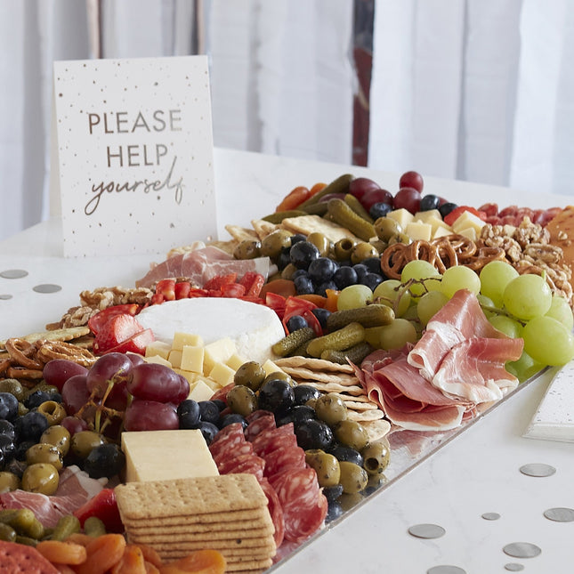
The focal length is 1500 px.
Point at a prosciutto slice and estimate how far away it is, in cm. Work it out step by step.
Position in the image: (203, 267)
Endpoints: (135, 283), (269, 260)
Span in the image = √((269 - 135)² + (283 - 260)²) = 136 px
True span ≈ 9.2 cm
Distance from the camera = focal length × true span / span in the image = 1500 × 9.2 / 136 = 101.5 cm
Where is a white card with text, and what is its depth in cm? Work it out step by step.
Position in the image: (134, 154)
Endpoints: (133, 60), (134, 252)
Span in the image = √((134 - 133)² + (252 - 60)²) = 192 px
True span ≈ 14.0 cm
Distance from the camera = focal length × true span / span in the image = 1500 × 14.0 / 192 = 109.4 cm
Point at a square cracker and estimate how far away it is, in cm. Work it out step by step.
Position in the image: (189, 497)
Endpoints: (118, 503), (262, 492)
Span in the image = √((262 - 118)² + (503 - 492)²) = 144 px
True span ≈ 6.7 cm
Distance from the camera = focal length × true span / span in the image = 1500 × 6.7 / 144 = 69.8 cm
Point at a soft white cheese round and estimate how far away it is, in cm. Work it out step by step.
Position in the image: (218, 324)
Endpoints: (140, 313), (284, 333)
Span in the image = √((284 - 140)² + (333 - 313)²) = 145 px
True span ≈ 8.9 cm
Distance from the camera = focal length × true span / span in the image = 1500 × 8.9 / 145 = 92.1 cm
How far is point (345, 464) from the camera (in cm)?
76.2
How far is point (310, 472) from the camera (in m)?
0.733
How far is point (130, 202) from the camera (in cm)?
109.6
